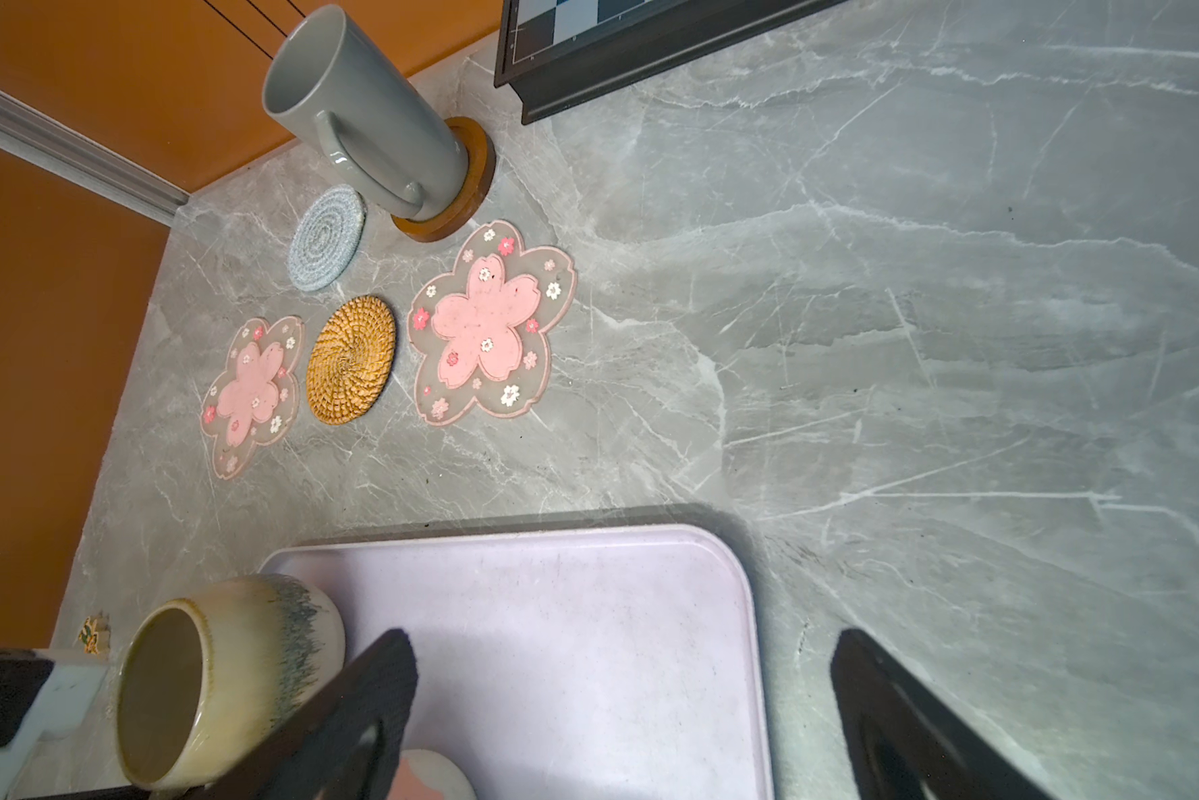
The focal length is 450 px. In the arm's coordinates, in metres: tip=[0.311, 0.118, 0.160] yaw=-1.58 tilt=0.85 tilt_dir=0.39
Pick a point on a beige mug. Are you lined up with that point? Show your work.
Beige mug: at (234, 653)
Going straight down, the gripper lands at: (742, 596)
Gap right in the picture ≈ -0.257 m
Gap up in the picture ≈ -0.031 m
Picture right, in the arm's axes = (cos(yaw), sin(yaw)) = (cos(-1.58), sin(-1.58)) = (-0.009, -1.000)
Picture up, in the arm's axes = (-sin(yaw), cos(yaw)) = (1.000, -0.009)
Move = gap right × picture right + gap up × picture up = -0.257 × (-0.009, -1.000) + (-0.031) × (1.000, -0.009) = (-0.029, 0.257) m
Goal = tip + move = (0.311, 0.118) + (-0.029, 0.257) = (0.282, 0.375) m
Length of the move = √((-0.029)² + 0.257²) = 0.259 m
Lined up (within 0.02 m)? 0.259 ≥ 0.02, so no
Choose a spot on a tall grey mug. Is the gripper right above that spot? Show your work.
Tall grey mug: at (337, 94)
Going straight down, the gripper lands at: (742, 596)
Gap right in the picture ≈ -0.212 m
Gap up in the picture ≈ 0.272 m
Picture right, in the arm's axes = (cos(yaw), sin(yaw)) = (cos(-1.58), sin(-1.58)) = (-0.009, -1.000)
Picture up, in the arm's axes = (-sin(yaw), cos(yaw)) = (1.000, -0.009)
Move = gap right × picture right + gap up × picture up = -0.212 × (-0.009, -1.000) + 0.272 × (1.000, -0.009) = (0.274, 0.210) m
Goal = tip + move = (0.311, 0.118) + (0.274, 0.210) = (0.585, 0.328) m
Length of the move = √(0.274² + 0.210²) = 0.345 m
Lined up (within 0.02 m)? 0.345 ≥ 0.02, so no
